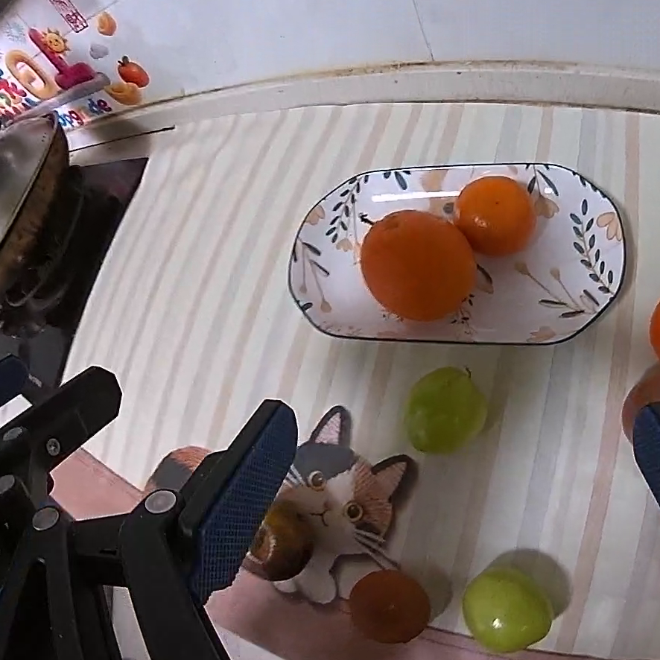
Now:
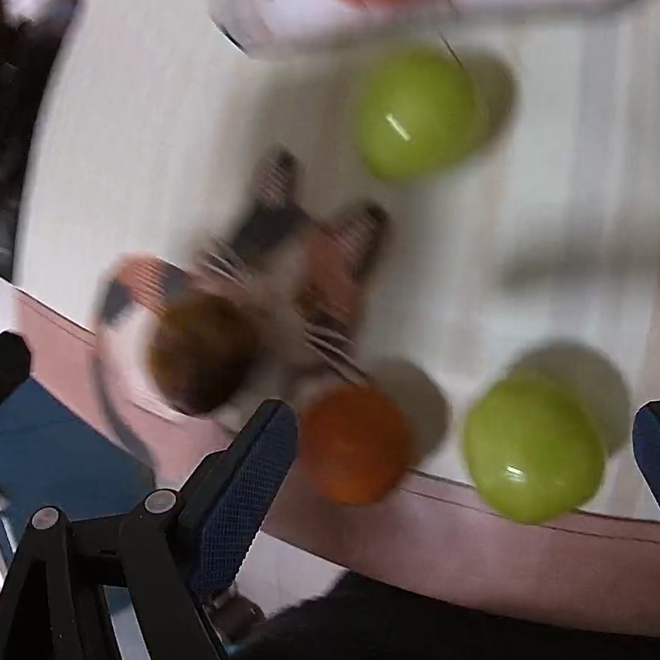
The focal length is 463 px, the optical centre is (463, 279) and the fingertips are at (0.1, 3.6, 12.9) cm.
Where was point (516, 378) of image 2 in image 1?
[496, 570]
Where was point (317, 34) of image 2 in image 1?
[368, 324]
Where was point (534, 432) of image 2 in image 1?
[508, 599]
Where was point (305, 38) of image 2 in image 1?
[359, 324]
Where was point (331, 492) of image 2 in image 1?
[362, 634]
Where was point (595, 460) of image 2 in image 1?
[546, 618]
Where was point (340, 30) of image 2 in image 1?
[386, 328]
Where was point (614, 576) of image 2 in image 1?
out of view
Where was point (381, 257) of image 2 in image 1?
[408, 490]
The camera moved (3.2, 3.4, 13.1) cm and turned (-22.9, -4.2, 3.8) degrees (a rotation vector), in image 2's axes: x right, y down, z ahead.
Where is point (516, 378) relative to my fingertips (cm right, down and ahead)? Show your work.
Match in image 1: (496, 570)
Lens distortion: too large to triangulate
Depth ≈ 18.1 cm
Right of the camera = (x − centre x) × depth / focal length = (516 − 463) × 18.1 / 463 = 2.1 cm
Down from the camera = (y − centre y) × depth / focal length = (378 − 279) × 18.1 / 463 = 3.9 cm
From the fingertips = (right, down, depth) − fingertips = (2.1, 3.9, 18.1) − (0.1, 3.6, 12.9) = (2.0, 0.3, 5.2) cm
Is that point where the fingertips would close? no
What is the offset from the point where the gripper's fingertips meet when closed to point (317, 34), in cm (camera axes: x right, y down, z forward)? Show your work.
Match in image 1: (368, 324)
Lens distortion: too large to triangulate
Depth ≈ 22.1 cm
Right of the camera ≈ -8.1 cm
Down from the camera ≈ -13.6 cm
From the fingertips = (right, down, depth) − fingertips = (-8.1, -13.6, 22.1) − (0.1, 3.6, 12.9) = (-8.2, -17.2, 9.2) cm
Is that point where the fingertips would close? no
